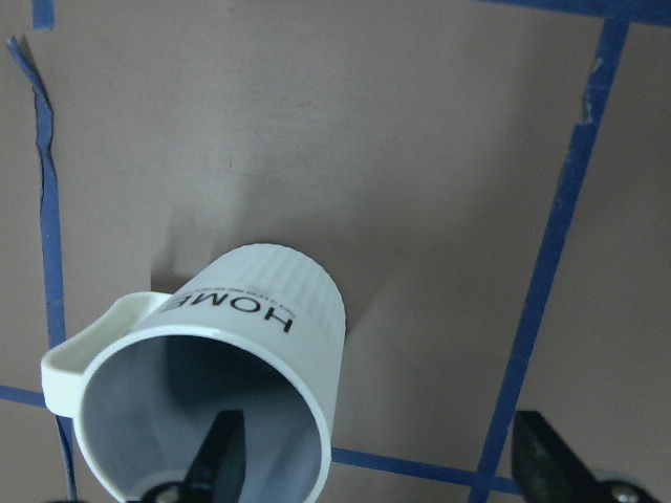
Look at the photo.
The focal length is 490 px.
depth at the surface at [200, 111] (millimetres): 221
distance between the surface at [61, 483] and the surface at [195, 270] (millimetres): 178
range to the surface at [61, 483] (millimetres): 302
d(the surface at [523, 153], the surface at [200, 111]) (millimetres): 145
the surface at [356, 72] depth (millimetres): 209
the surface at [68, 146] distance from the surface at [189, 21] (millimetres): 84
